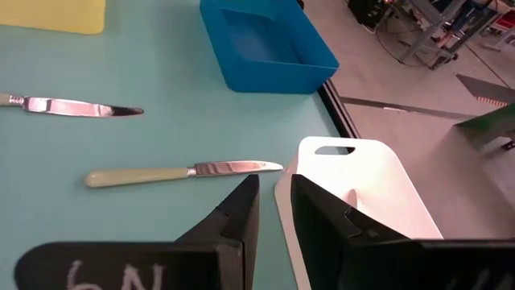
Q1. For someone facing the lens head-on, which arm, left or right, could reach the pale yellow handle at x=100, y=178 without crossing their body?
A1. right

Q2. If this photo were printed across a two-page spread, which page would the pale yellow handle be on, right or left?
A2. left

